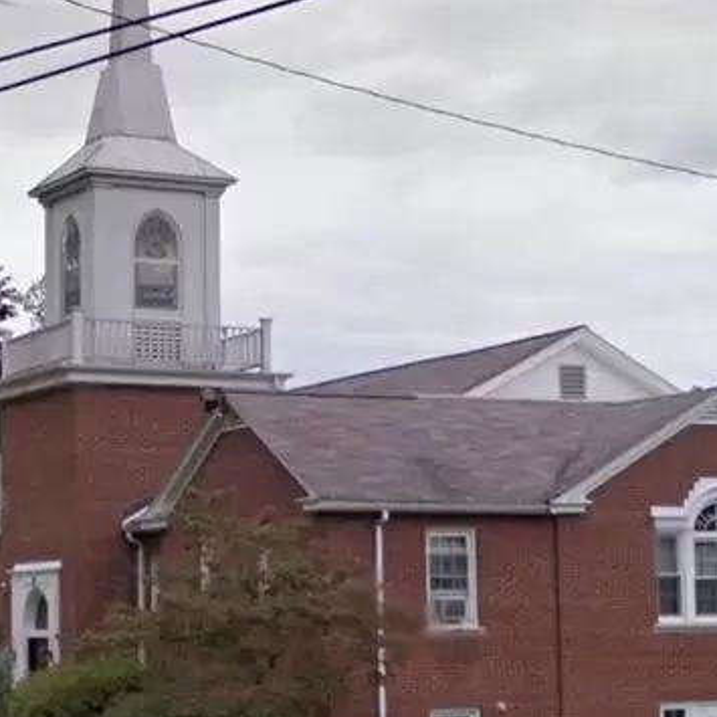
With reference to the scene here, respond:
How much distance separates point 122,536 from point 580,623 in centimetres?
909

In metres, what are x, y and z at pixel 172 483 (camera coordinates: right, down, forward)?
(-3.22, 2.18, 38.75)

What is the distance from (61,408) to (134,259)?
3008 millimetres

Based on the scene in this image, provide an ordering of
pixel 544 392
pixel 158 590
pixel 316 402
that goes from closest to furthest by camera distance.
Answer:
1. pixel 158 590
2. pixel 316 402
3. pixel 544 392

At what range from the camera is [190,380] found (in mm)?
40403

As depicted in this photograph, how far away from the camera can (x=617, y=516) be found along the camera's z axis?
119 ft

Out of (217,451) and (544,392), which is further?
(544,392)

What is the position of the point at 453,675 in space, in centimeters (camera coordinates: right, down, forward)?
(149, 496, 3468)

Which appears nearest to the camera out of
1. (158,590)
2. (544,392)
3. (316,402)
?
(158,590)

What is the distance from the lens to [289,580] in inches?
1197

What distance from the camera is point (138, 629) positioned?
31.1m

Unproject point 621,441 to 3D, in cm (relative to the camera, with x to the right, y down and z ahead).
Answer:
(438, 139, 3681)

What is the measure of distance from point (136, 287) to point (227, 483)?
16.6ft

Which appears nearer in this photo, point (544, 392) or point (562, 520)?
point (562, 520)

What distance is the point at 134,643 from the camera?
3354 centimetres

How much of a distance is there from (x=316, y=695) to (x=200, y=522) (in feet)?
9.72

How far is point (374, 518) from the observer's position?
34.2 meters

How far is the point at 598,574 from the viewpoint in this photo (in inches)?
1418

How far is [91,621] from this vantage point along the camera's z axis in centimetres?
3998

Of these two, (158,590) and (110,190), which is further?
(110,190)

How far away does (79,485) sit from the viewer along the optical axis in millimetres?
39980

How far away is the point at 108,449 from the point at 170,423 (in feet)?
4.11

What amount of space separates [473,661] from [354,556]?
2696mm
